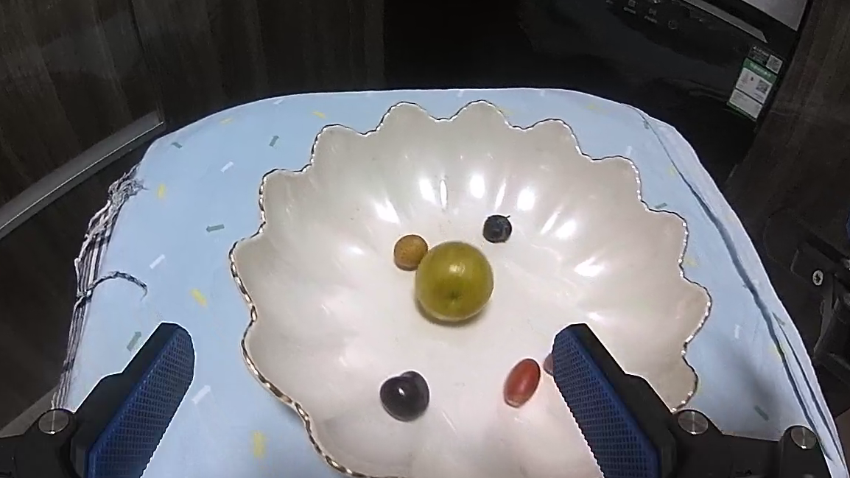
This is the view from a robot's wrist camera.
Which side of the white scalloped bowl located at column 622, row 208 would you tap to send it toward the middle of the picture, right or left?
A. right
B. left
A
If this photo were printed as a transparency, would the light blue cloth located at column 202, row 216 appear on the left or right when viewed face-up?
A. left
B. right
A
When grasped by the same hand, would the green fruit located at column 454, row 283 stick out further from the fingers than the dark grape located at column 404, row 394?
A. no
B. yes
B
